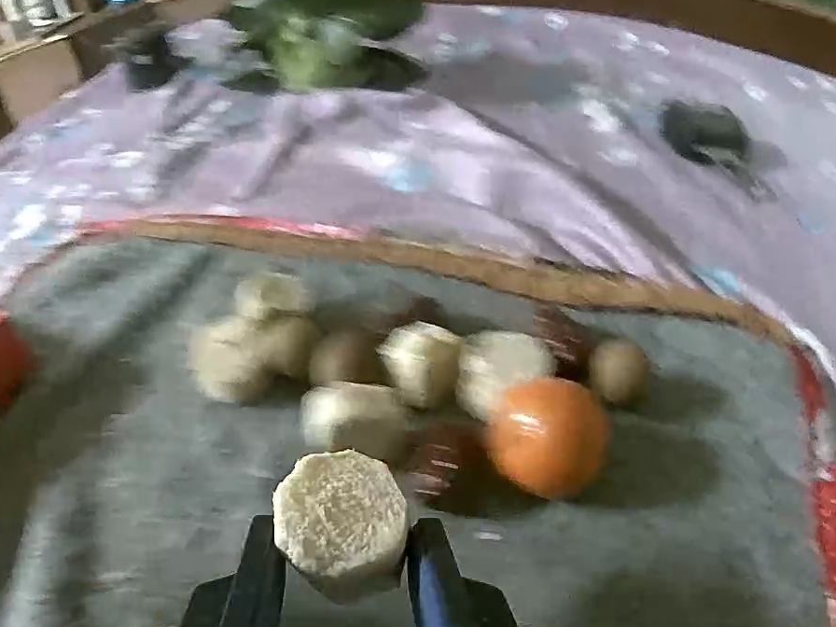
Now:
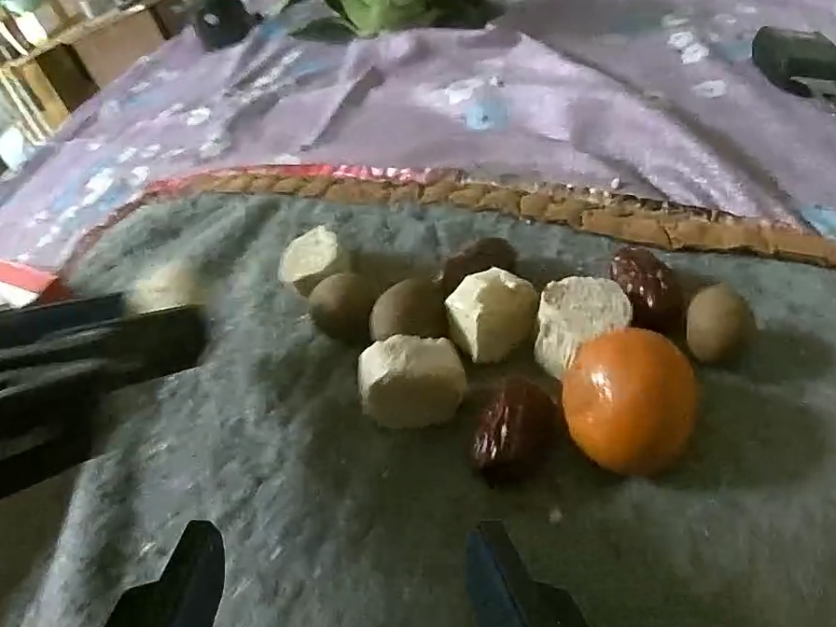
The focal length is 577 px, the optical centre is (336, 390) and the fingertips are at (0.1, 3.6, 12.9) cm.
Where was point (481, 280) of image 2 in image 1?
[411, 332]
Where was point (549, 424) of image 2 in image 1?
[479, 459]
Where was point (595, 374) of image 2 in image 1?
[521, 416]
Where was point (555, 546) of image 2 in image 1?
[487, 561]
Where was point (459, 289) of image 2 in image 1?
[389, 340]
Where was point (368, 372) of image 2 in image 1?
[310, 414]
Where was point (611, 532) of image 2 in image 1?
[537, 548]
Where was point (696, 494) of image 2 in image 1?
[608, 515]
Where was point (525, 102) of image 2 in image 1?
[447, 167]
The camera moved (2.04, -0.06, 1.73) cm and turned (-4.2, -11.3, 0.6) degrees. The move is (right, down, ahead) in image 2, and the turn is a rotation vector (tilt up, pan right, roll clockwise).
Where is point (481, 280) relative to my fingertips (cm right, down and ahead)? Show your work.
Match in image 1: (411, 332)
Lens distortion: small
With the camera's turn undone = (411, 332) rotated by (4.2, 11.3, -0.6) degrees = (532, 284)
Disparity in x = 532 - 481 = 51 px
Pixels from centre = 532 - 336 = 196 px
Depth = (focal length × move right - pixels from centre × move ahead) / disparity = (577 × 2.04 - 196 × 1.73) / 51 = (1177.08 - 339.08) / 51 = 838 / 51 = 16.4 cm
Right of the camera ≈ 4.3 cm
Down from the camera ≈ -3.3 cm
Offset = (right, down, depth) - fingertips = (4.3, -3.3, 16.4) - (0.1, 3.6, 12.9) = (4.2, -6.9, 3.5) cm
Would closing now pinch that exact spot? no
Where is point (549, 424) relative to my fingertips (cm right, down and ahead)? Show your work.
Match in image 1: (479, 459)
Lens distortion: too large to triangulate
Estimated depth ≈ 13.9 cm
Right of the camera ≈ 5.4 cm
Down from the camera ≈ 0.9 cm
Offset = (right, down, depth) - fingertips = (5.4, 0.9, 13.9) - (0.1, 3.6, 12.9) = (5.3, -2.7, 1.0) cm
Would closing now pinch that exact spot? no
